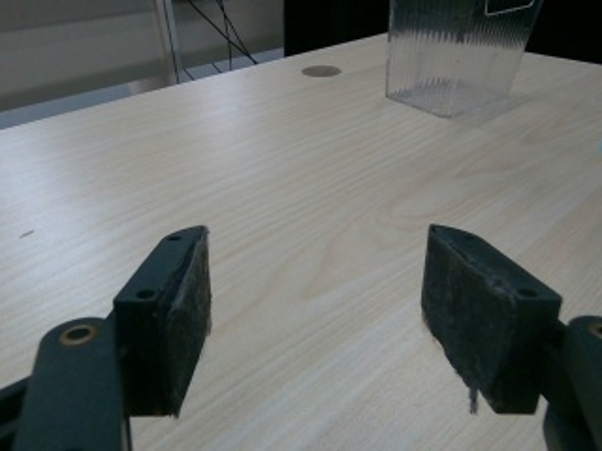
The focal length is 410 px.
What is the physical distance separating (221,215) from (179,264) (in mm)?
174

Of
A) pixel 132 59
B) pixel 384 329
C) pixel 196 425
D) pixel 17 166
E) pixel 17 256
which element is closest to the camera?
pixel 196 425

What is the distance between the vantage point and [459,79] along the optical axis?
35.0 cm

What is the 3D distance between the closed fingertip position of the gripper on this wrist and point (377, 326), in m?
0.084

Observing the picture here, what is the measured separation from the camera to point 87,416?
0.154ft

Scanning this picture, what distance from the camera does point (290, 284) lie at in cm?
20.2

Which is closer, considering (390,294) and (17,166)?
(390,294)

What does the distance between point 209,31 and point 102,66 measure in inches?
16.81

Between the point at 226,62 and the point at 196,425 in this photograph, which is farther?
the point at 226,62

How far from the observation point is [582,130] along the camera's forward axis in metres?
0.350

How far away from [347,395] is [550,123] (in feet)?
1.083

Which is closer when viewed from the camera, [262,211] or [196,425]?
[196,425]

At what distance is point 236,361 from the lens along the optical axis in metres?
0.166

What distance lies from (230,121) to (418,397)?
0.957ft

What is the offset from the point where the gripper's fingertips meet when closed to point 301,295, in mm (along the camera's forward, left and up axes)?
(83, 6, -27)

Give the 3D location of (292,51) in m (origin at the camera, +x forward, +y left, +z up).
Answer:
(1.457, 0.031, 0.625)

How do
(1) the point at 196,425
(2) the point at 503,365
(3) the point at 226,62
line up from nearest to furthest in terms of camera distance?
1. (2) the point at 503,365
2. (1) the point at 196,425
3. (3) the point at 226,62

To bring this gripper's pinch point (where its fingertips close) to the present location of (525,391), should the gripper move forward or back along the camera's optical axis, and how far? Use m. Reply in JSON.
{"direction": "back", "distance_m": 0.040}

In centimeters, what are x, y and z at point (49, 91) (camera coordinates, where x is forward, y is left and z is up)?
(129.4, 82.5, 44.2)

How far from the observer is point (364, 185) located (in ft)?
0.917

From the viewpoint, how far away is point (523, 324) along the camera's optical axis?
6.9 centimetres

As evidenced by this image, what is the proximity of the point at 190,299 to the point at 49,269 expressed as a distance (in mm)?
171

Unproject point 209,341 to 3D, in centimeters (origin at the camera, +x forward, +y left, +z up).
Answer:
(17.4, 3.9, -5.0)

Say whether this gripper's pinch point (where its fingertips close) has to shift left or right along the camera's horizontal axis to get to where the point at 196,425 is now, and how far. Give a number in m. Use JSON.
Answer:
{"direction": "left", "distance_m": 0.043}

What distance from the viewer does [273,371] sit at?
0.163 metres

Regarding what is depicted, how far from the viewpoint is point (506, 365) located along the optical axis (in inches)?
2.83

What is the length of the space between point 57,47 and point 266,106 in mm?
1207
